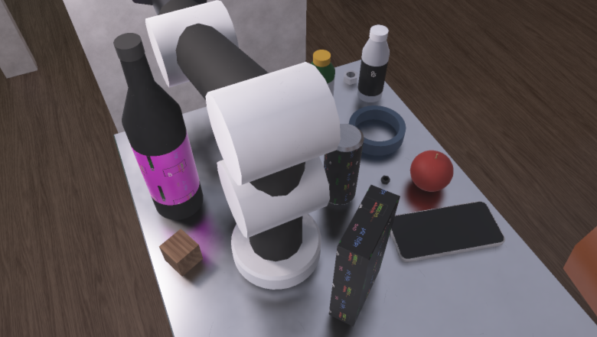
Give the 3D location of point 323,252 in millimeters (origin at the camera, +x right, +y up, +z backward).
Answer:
(36, -123, -706)

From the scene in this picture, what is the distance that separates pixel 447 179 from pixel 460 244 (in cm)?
10.0

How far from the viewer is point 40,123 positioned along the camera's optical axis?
2.126 metres

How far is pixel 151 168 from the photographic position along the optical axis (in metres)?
0.646

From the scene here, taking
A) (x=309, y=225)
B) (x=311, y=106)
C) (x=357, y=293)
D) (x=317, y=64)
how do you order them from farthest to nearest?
(x=317, y=64)
(x=309, y=225)
(x=357, y=293)
(x=311, y=106)

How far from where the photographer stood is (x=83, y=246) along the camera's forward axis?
1734 mm

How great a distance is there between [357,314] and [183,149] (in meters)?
0.313

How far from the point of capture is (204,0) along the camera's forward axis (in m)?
0.811

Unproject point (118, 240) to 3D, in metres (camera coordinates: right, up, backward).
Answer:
(-0.655, -0.261, -1.750)

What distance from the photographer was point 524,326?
63.7cm

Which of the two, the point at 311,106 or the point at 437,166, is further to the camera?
the point at 437,166

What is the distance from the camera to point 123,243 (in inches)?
68.59

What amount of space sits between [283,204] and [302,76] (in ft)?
0.499

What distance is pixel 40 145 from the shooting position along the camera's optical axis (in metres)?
2.043

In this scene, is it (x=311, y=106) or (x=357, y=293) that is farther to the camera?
(x=357, y=293)

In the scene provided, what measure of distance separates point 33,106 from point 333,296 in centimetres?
207.5

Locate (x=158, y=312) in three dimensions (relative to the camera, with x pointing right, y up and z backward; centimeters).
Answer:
(-46.0, -47.3, -157.7)

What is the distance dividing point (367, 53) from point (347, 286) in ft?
1.425

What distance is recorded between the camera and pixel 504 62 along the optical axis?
2392 mm

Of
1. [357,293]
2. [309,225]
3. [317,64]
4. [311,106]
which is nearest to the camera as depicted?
[311,106]

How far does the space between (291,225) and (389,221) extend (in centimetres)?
12.6

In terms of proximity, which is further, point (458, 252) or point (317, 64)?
point (317, 64)

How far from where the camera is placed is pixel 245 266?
65.3 centimetres
